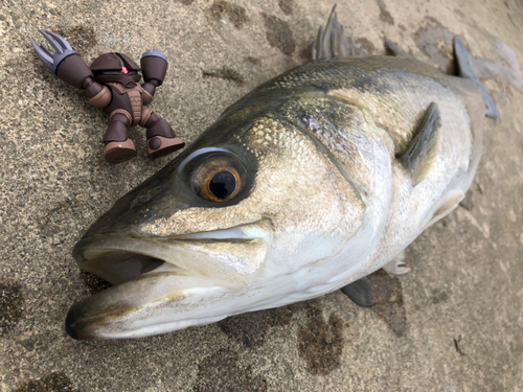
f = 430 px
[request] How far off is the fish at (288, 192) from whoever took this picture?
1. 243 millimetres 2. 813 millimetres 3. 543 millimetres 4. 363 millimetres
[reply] 1.
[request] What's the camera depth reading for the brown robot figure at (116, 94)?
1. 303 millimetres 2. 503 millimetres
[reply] 1.
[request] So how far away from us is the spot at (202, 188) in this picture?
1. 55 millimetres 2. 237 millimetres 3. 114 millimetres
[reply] 2.
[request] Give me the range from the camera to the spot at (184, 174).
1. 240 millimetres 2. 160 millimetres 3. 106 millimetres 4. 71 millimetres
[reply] 1.
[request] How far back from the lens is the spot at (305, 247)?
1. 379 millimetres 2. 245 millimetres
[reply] 2.
